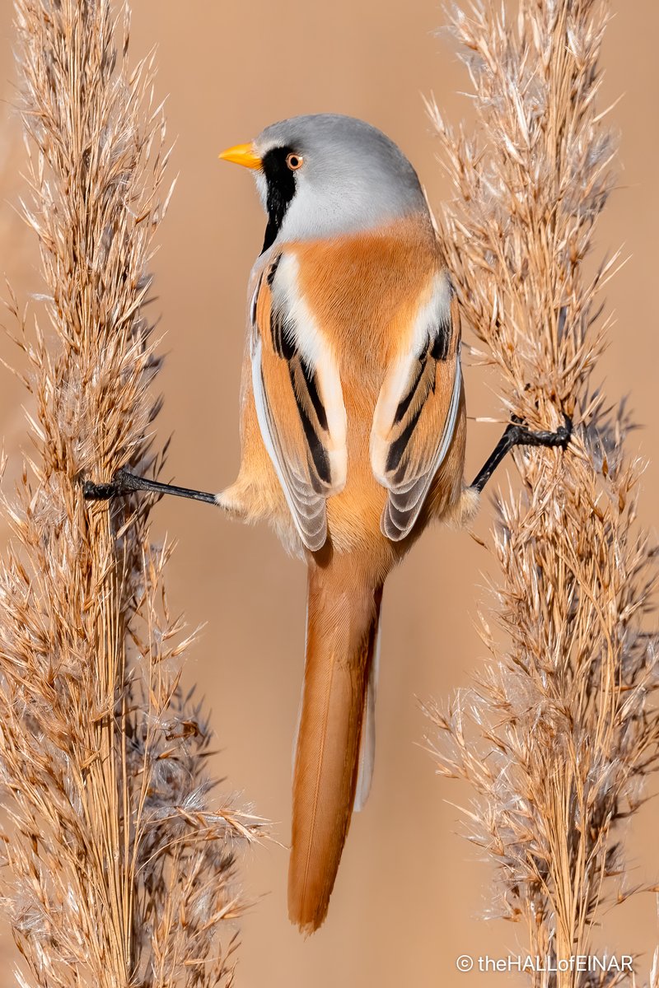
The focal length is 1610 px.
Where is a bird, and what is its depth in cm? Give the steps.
Pixel: (347, 434)
Endpoints: (311, 932), (352, 119)
Size in pixels = sqrt((352 - 311)**2 + (932 - 119)**2) = 814 px
Actual size ~ 14.5 cm
Depth = focal length * actual size / size in pixels = 1610 * 14.5 / 814 = 28.7 cm
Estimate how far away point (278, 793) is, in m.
0.357
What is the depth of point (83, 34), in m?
0.246
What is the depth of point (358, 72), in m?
0.369
